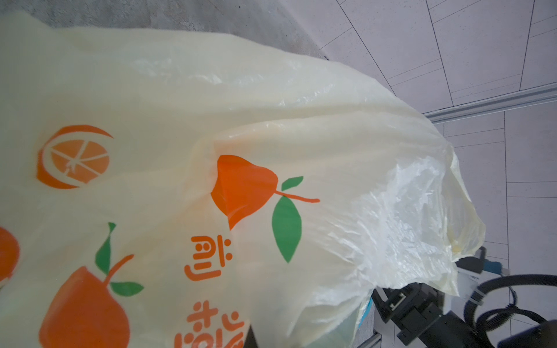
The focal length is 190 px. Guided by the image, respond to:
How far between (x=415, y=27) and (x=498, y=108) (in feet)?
1.356

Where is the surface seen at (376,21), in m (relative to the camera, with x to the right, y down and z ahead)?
(0.229, -0.326, 0.422)

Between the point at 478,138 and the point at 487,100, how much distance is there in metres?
0.107

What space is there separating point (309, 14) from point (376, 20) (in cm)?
14.6

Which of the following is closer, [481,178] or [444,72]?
[444,72]

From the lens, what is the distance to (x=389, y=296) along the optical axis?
282mm

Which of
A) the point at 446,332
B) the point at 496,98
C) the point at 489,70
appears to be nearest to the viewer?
the point at 446,332

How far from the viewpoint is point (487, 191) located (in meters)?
0.590

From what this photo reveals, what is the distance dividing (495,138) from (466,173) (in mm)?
116

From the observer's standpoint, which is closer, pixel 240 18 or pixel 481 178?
pixel 240 18

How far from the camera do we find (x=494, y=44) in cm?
43.7

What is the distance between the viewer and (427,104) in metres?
0.648

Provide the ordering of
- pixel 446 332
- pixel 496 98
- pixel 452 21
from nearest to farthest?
1. pixel 446 332
2. pixel 452 21
3. pixel 496 98

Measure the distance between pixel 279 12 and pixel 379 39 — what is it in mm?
249

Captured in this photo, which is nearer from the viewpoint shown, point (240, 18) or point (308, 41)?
point (240, 18)

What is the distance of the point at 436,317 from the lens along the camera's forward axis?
24.7 centimetres

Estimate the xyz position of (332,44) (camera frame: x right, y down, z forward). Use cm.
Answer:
(15.2, -32.0, 48.3)

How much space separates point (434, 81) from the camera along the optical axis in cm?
55.5

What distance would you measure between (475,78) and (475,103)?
0.119m

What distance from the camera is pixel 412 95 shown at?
61.9 cm

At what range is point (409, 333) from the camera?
256 mm

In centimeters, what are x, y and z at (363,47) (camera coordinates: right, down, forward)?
(23.0, -31.3, 48.2)

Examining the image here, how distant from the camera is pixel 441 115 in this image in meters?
0.670
